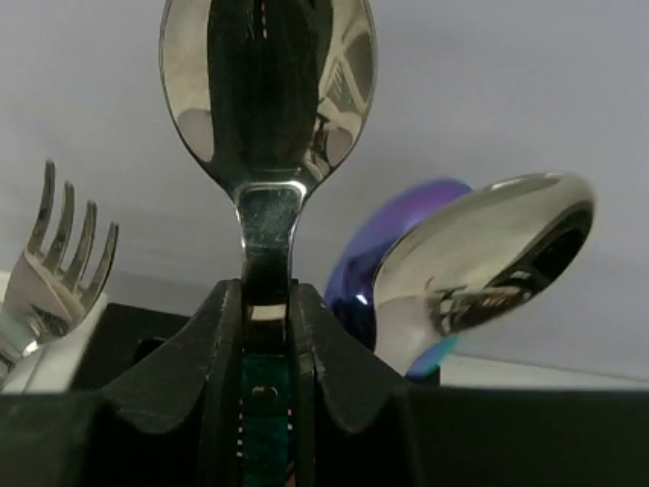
### Depth estimate for the teal-handled silver spoon at (267, 32), please.
Somewhere near 112 mm.

### i need the depth for the point at (60, 248)
Somewhere near 142 mm.

### The point at (450, 8) is further than the fork at (57, 268) by how much?
Approximately 46 mm.

### How far from the teal-handled silver spoon at (267, 32) is the fork at (57, 268)?
About 80 mm, straight-line.

### Checking: how far is the point at (44, 87) from my camera right now?
228 mm from the camera.

### Which has the lower depth value, the point at (211, 227) or the point at (215, 55)?
The point at (215, 55) is closest.

### Could you estimate how far the point at (93, 162) is from the camera?
258 mm or so.

### I need the actual distance from the point at (44, 87) to the point at (60, 248), not the on-screen one.
Somewhere around 118 mm.

